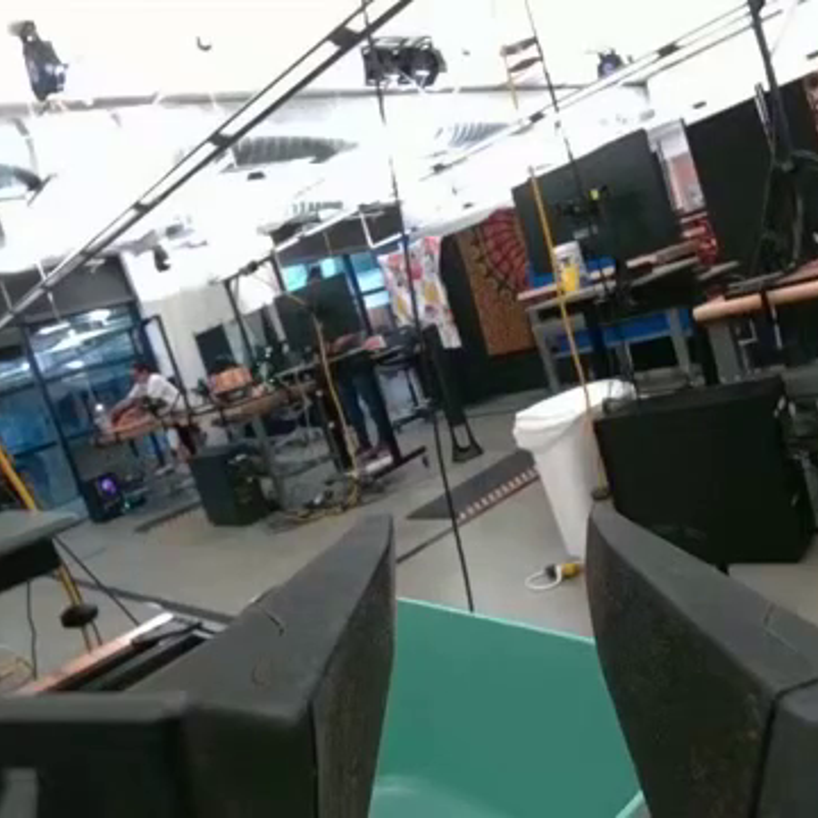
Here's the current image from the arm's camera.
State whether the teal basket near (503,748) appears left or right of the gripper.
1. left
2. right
2
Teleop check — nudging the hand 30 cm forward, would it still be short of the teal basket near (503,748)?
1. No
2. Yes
1
